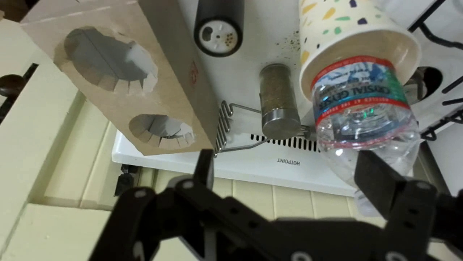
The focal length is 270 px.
Moving a pointer leftward across the image, is the bottle at (362, 97) reached after the black-sided shaker? Answer: no
The arm nudges the black-sided shaker directly toward the bottle at (362, 97). In which image direction does the black-sided shaker move, right or left? Answer: right
Sweeping your gaze up the frame from its lower edge, which would you notice first, the bottle at (362, 97) or the black-sided shaker? Answer: the bottle
